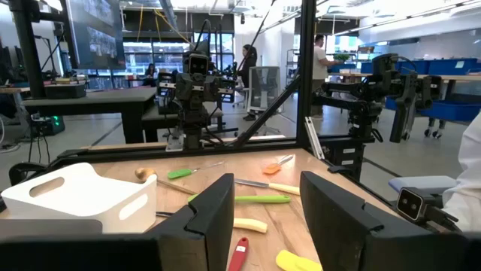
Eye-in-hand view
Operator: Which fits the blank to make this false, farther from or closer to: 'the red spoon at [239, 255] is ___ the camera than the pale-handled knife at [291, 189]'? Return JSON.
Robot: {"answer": "farther from"}
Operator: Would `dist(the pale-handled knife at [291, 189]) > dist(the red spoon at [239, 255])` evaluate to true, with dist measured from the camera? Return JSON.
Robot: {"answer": "yes"}
